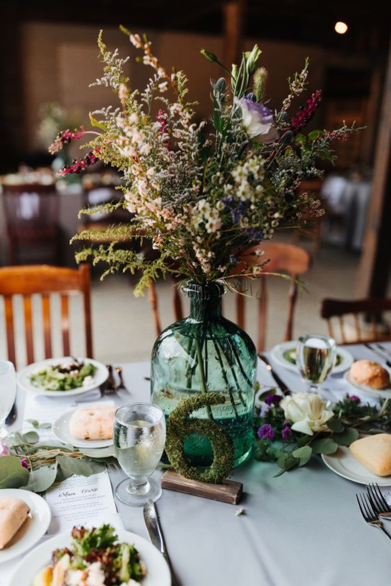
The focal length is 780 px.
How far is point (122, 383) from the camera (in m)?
1.576
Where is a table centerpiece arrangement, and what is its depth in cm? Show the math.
Location: (201, 228)
Edge pixels: (201, 52), (208, 481)
Span in pixels = sqrt((208 - 201)^2 + (481 - 52)^2) = 429 px
True span ≈ 66.4 cm
Distance from the camera = focal length * true span / span in pixels = 780 * 66.4 / 429 = 120.7 cm
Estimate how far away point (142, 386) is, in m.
1.583
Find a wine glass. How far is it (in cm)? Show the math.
Location: (139, 450)
Edge pixels: (137, 506), (140, 403)
Span in pixels = sqrt((140 - 137)^2 + (506 - 403)^2) = 103 px
True span ≈ 15.8 cm
Distance from the camera = focal length * true span / span in pixels = 780 * 15.8 / 103 = 119.7 cm
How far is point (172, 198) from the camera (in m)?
1.191
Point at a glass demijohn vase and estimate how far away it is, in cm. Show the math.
Location: (207, 371)
Edge pixels: (191, 281), (235, 464)
Span in pixels = sqrt((235 - 191)^2 + (464 - 281)^2) = 188 px
True span ≈ 30.6 cm
Distance from the camera = focal length * true span / span in pixels = 780 * 30.6 / 188 = 127.0 cm
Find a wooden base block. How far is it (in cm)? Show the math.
Location: (203, 487)
Edge pixels: (162, 480), (241, 494)
Span in pixels = sqrt((241 - 162)^2 + (494 - 480)^2) = 80 px
True span ≈ 12.8 cm
Distance from the camera = focal length * true span / span in pixels = 780 * 12.8 / 80 = 124.8 cm
